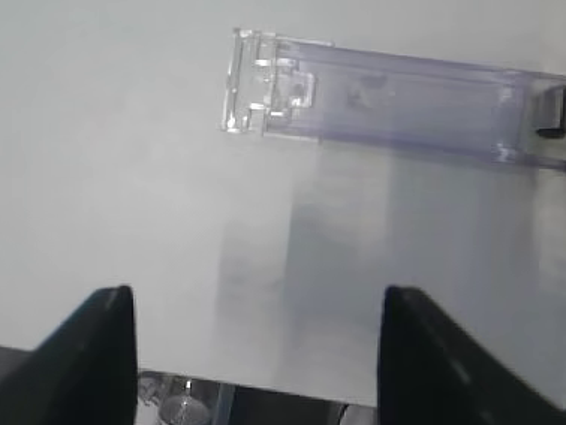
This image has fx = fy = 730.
What's the camera depth reading for the surface at (488, 307) (centimetres)?
27.6

What's the camera depth reading for the surface at (265, 56) (centimetres)?
27.0

What's the camera depth reading for the surface at (178, 268) (centimetres)?
28.0

What's the camera depth reading for the surface at (68, 87) (centimetres)?
27.5

What's the camera depth reading for the surface at (454, 93) (centimetres)?
26.8

What's the camera depth reading for the surface at (177, 279) (centimetres)?
28.0

How far is the surface at (454, 93) located from the surface at (289, 220) (centimetres)?
7.6

